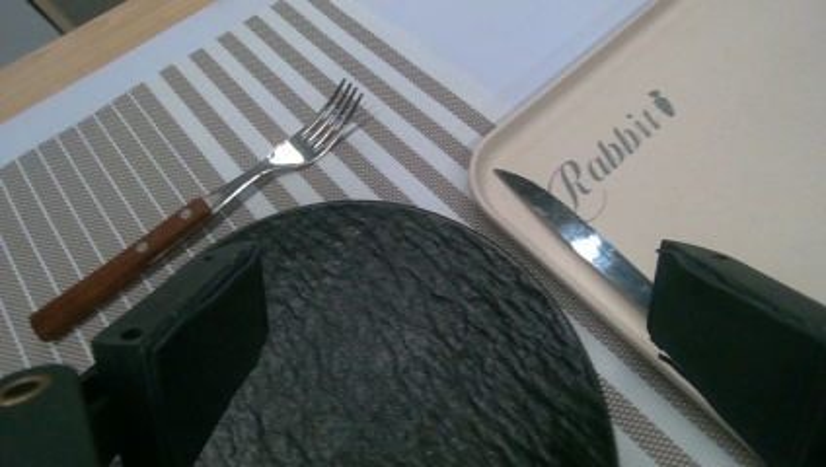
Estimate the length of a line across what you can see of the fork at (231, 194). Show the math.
True size ~ 20.8 cm
Endpoints: (41, 337), (362, 96)
Size in the image = sqrt((362 - 41)**2 + (337 - 96)**2) = 401 px
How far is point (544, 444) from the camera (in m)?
0.157
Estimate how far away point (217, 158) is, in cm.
25.1
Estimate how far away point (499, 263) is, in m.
0.184
